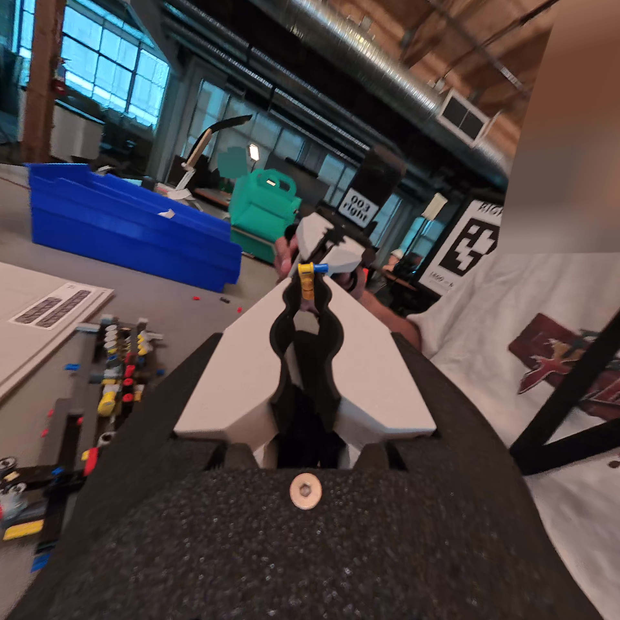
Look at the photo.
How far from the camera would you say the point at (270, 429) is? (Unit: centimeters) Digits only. 7.0
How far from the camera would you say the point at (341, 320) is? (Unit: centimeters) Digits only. 10.3
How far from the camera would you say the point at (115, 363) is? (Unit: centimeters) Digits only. 20.9
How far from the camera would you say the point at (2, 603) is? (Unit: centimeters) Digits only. 10.9
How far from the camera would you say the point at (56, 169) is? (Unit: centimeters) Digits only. 39.2
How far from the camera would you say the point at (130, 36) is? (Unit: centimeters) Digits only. 488.2
